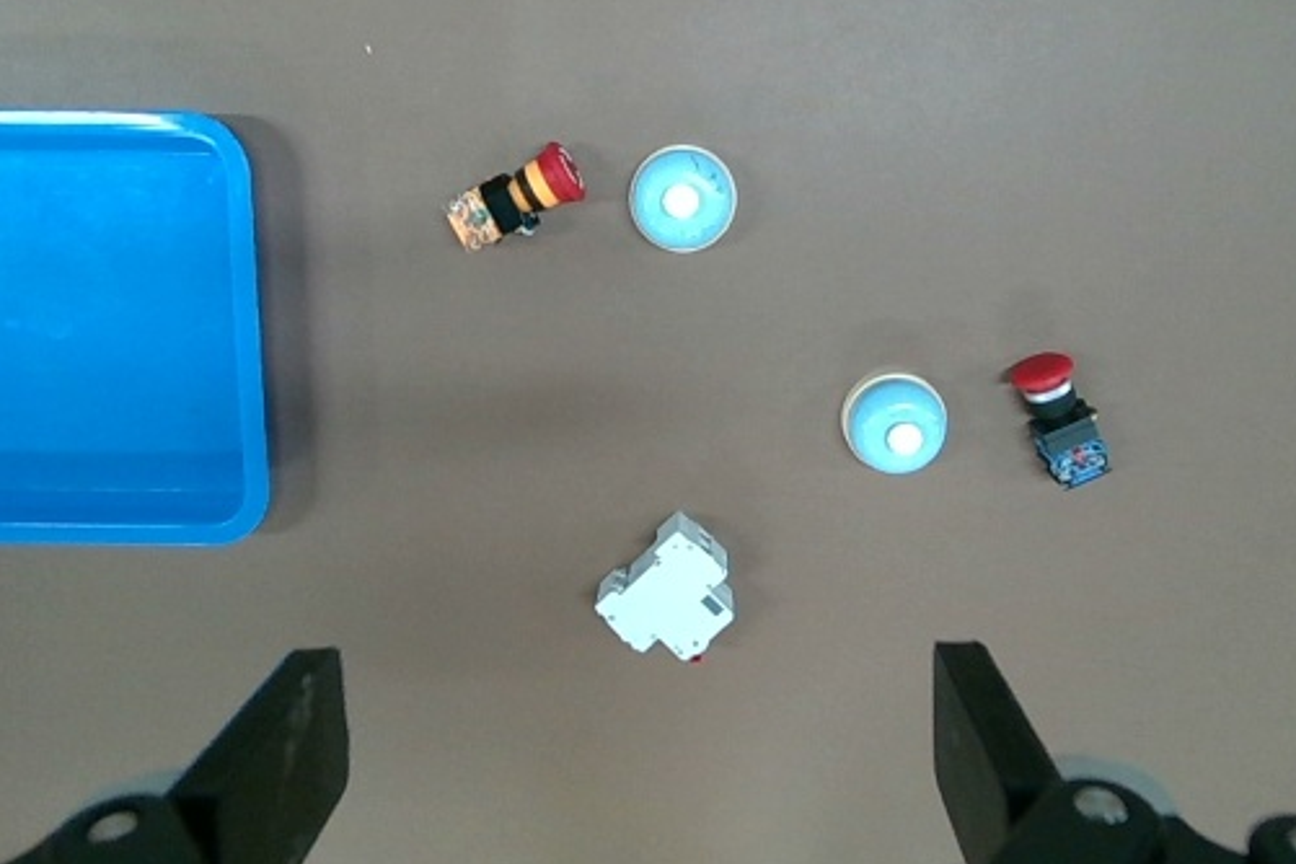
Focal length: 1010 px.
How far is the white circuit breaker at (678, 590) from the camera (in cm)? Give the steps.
Physical size ≈ 8.3 cm
Edges: (627, 642), (720, 549)
Size in pixels = √((720 - 627)² + (642 - 549)²) = 132 px
Depth = focal length · physical size / size in pixels = 1010 · 8.3 / 132 = 63.5 cm
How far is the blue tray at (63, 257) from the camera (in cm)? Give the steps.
Physical size ≈ 26.1 cm
Edges: (69, 112), (69, 541)
Size in pixels = 541 - 112 = 429 px
Depth = focal length · physical size / size in pixels = 1010 · 26.1 / 429 = 61.4 cm
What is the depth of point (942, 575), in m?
0.648
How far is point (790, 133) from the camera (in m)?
0.600
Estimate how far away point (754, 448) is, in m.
0.634
